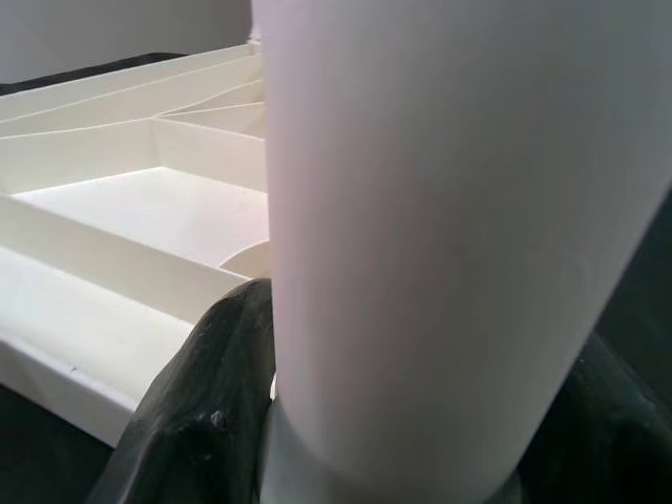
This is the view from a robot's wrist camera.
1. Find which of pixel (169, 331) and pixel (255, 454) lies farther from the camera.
pixel (169, 331)
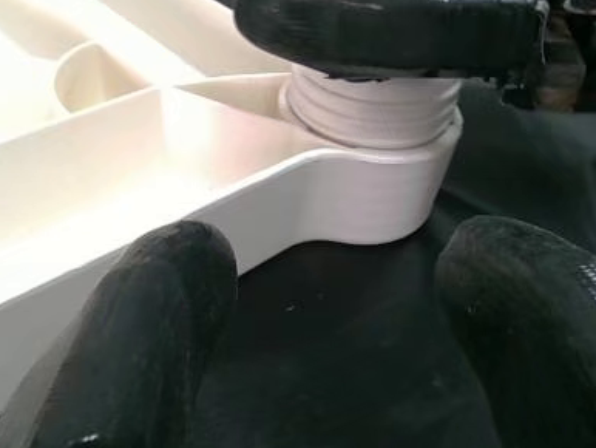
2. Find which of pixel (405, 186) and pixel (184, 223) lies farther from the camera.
pixel (405, 186)
